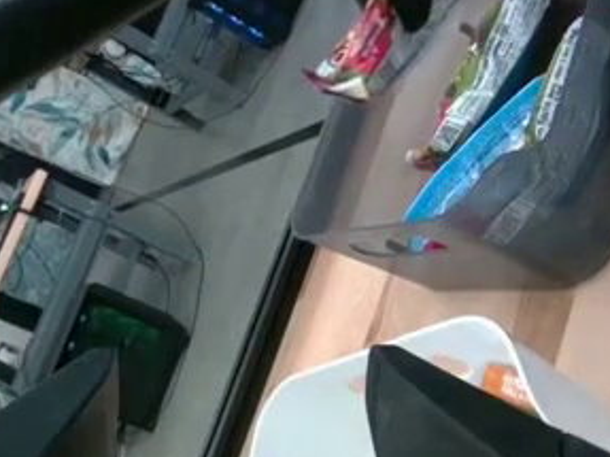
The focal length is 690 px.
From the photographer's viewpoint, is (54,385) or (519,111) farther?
(519,111)

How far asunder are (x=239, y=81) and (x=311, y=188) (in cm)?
358.3

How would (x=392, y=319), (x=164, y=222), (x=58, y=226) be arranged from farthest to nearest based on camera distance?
1. (x=164, y=222)
2. (x=58, y=226)
3. (x=392, y=319)

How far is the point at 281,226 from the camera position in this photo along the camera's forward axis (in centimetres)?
275.5

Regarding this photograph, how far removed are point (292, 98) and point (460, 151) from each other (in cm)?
289.4

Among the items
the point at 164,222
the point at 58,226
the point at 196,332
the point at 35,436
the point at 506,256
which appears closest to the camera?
the point at 35,436

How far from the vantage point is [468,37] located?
443 mm

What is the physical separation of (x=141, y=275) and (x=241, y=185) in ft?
2.60

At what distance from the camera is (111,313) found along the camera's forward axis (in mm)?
2943

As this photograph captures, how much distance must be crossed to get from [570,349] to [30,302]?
3.16 metres

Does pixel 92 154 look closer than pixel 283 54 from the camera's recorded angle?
No

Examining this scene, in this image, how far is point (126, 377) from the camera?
9.599 feet

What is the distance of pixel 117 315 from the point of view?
9.677 ft

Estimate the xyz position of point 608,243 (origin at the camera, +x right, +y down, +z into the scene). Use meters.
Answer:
(0.119, 0.007, 0.299)

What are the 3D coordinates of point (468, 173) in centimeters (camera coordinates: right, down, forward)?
(7.7, -2.6, 35.4)

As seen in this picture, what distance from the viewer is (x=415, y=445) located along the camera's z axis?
0.291ft

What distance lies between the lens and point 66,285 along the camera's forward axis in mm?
3064

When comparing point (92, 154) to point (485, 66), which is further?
point (92, 154)

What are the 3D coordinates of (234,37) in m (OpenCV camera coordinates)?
(-0.412, -1.079, 3.939)

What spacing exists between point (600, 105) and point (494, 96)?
7.8 cm

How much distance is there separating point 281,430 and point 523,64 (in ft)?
0.72

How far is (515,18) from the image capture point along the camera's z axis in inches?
14.90

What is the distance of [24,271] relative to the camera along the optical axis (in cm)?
333.3
